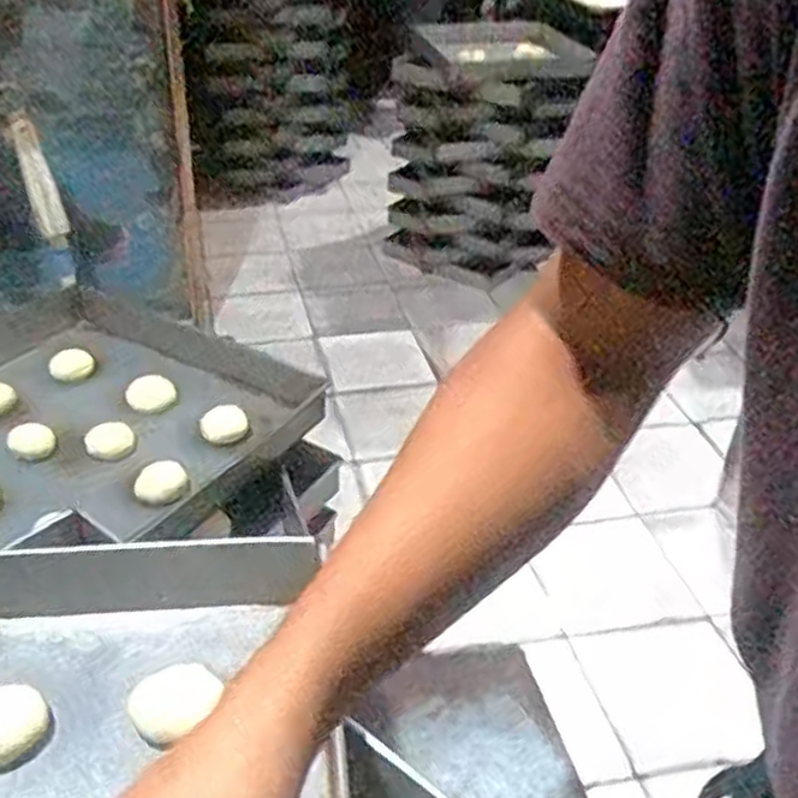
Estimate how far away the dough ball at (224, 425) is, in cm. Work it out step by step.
Endpoints: (198, 425), (250, 425)
True span ~ 6.3 cm
Apparent span = 250 - 198 = 52 px
Focal length ~ 870 px
Distance = focal length * true span / apparent span = 870 * 6.3 / 52 = 105.4 cm
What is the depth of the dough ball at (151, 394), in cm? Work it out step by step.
Endpoints: (124, 394), (178, 394)
True span ~ 6.9 cm
Apparent span = 178 - 124 = 54 px
Distance = focal length * true span / apparent span = 870 * 6.9 / 54 = 111.2 cm
